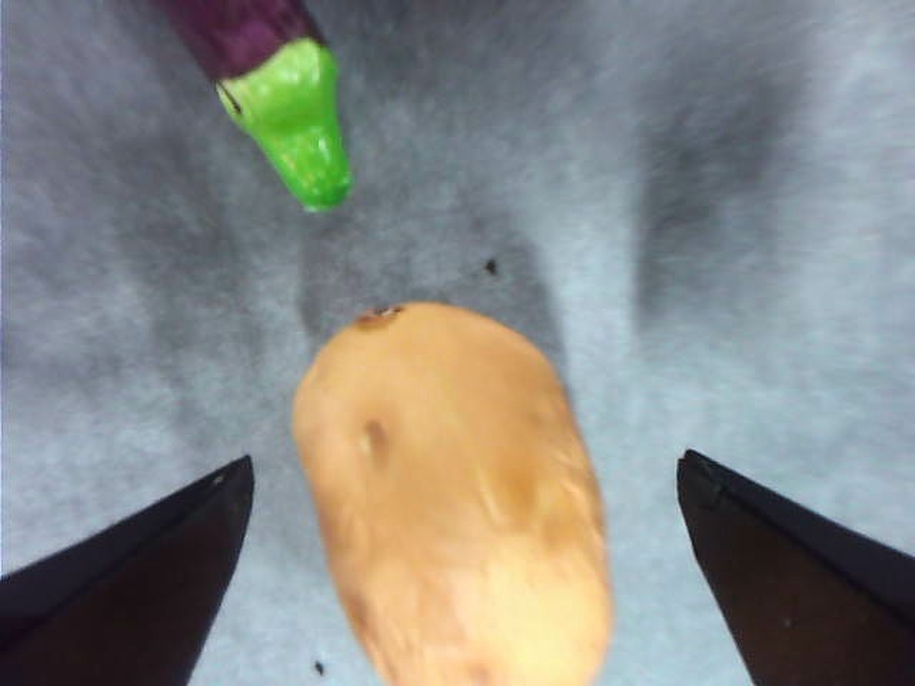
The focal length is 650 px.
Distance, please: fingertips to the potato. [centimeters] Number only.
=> 2
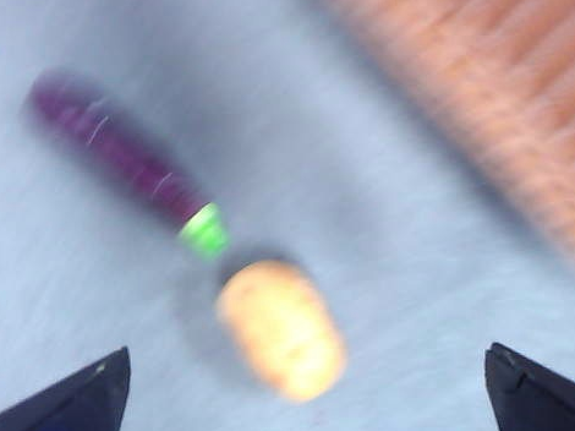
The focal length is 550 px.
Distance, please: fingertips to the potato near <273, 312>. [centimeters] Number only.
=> 21
